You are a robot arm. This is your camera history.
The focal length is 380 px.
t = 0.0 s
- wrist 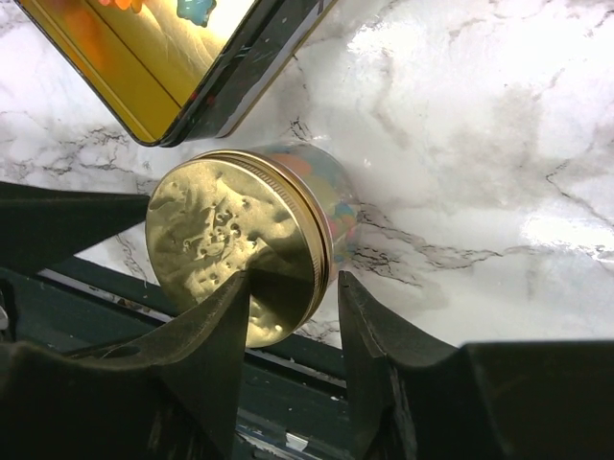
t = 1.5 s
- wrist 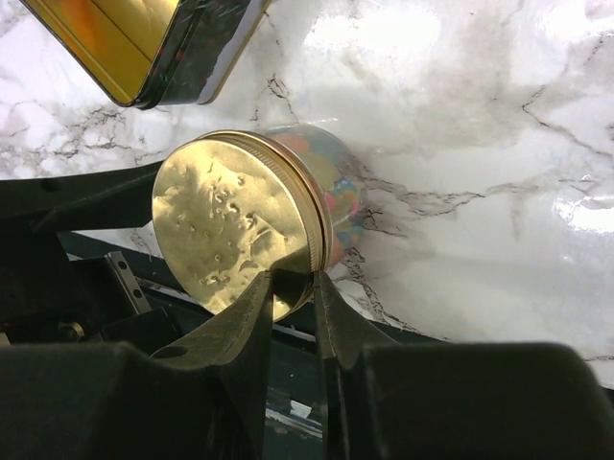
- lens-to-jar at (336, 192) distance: 16.5cm
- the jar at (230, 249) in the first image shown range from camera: 14.9cm
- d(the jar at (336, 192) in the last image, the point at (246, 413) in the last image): 10.0cm
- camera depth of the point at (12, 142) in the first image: 28.1cm
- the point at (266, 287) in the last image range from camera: 12.6cm
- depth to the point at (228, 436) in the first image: 10.7cm
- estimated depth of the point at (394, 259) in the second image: 19.9cm
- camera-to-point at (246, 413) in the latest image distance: 9.0cm
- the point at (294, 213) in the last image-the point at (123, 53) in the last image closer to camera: the point at (294, 213) in the last image
